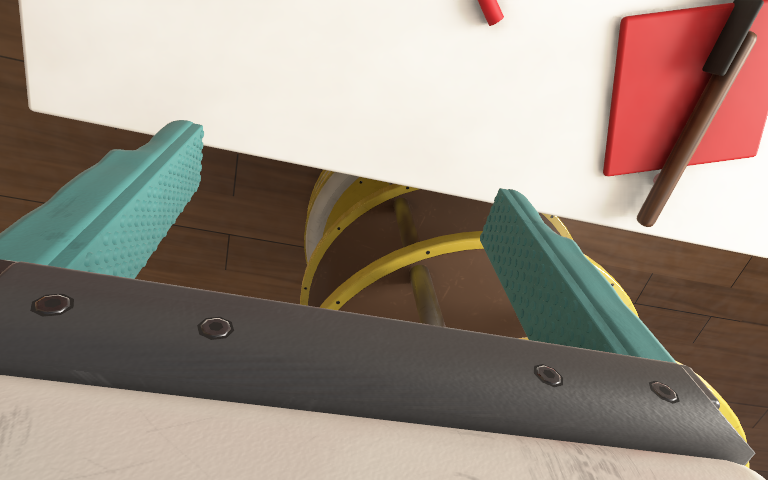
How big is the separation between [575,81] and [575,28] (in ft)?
0.172

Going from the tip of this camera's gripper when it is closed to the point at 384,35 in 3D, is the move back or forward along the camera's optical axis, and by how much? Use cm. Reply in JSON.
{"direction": "forward", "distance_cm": 29.0}

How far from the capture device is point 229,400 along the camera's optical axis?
5.9 centimetres

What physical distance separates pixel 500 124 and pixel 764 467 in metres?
2.439

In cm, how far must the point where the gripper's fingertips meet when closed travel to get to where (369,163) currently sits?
35.8

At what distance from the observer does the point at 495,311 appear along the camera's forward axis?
2.330 feet

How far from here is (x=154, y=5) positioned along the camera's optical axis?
44.7 cm

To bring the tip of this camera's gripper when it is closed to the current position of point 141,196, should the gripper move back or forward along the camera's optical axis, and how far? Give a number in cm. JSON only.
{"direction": "back", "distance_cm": 6.5}

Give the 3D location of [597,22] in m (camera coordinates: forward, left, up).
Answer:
(0.484, -0.214, 0.218)

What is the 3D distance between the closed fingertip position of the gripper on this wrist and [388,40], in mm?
342

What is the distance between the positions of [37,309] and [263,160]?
125.3 cm

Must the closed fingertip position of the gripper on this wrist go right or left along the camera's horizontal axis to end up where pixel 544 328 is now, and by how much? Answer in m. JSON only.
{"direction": "right", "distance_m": 0.057}

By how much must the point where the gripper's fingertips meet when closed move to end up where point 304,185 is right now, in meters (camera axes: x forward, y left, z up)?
(1.123, 0.203, 0.127)

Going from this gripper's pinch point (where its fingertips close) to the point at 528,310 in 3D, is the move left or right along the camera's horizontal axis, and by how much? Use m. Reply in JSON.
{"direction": "right", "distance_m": 0.056}

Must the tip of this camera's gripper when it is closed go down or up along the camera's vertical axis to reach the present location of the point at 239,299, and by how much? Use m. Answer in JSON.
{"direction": "down", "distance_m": 0.029}

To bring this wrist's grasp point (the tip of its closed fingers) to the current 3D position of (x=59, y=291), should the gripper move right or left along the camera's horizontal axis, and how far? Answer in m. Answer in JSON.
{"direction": "left", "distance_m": 0.032}

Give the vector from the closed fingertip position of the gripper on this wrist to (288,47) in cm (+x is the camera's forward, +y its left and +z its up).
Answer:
(28.9, 8.1, 16.8)

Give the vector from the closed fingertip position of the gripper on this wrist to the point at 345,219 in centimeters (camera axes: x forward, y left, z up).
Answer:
(69.2, 5.8, 1.7)

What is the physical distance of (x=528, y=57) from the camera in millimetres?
495

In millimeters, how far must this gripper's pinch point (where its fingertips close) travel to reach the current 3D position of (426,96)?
352
